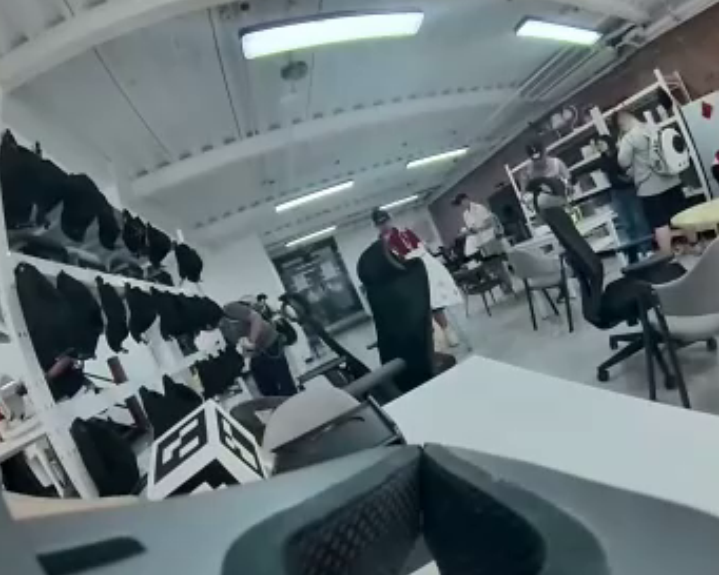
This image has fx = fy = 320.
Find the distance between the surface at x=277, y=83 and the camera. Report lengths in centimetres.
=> That's 247.5 cm.
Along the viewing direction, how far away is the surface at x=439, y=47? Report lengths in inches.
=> The camera is 101.1 in from the surface at x=439, y=47.
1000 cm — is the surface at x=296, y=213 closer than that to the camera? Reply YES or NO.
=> YES
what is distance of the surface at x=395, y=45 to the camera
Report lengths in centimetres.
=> I'd say 239.7 cm.
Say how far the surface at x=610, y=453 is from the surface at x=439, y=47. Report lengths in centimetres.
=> The distance is about 344.4 cm.
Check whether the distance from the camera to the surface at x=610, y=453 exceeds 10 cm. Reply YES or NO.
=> YES
